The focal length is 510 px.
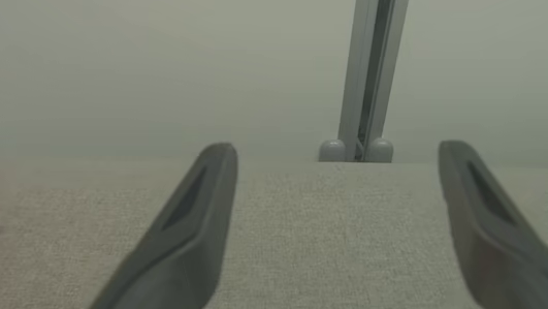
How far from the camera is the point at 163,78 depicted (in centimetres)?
71.8

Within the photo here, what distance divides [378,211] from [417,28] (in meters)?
0.378

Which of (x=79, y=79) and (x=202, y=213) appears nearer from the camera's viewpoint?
(x=202, y=213)

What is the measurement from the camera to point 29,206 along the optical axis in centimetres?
40.1

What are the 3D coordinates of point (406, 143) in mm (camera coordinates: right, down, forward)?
(209, -17, 783)

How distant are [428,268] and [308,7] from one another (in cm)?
42.8

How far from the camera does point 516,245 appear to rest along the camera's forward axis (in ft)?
0.237

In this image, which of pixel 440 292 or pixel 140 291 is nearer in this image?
pixel 140 291

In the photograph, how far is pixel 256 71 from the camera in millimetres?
711

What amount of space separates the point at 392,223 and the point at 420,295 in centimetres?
7.7

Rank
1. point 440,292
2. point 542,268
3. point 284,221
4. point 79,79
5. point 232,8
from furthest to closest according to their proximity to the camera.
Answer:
point 79,79 > point 232,8 > point 284,221 > point 440,292 > point 542,268

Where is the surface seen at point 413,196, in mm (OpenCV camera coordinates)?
(118, 36, 421)

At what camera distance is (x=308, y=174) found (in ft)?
1.507

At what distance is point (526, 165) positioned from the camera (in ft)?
2.600

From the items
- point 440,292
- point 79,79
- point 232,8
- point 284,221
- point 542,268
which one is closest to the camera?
point 542,268

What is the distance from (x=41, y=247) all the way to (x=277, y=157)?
464mm

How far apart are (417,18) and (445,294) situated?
0.463 metres

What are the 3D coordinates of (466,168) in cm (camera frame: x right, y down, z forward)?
(3.6, 0.3, 9.2)

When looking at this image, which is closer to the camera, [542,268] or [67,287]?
[542,268]

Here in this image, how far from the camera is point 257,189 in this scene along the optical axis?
43.0 centimetres

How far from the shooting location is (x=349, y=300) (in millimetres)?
311

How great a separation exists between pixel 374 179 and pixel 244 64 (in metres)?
0.321

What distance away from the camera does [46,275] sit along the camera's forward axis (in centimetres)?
33.0
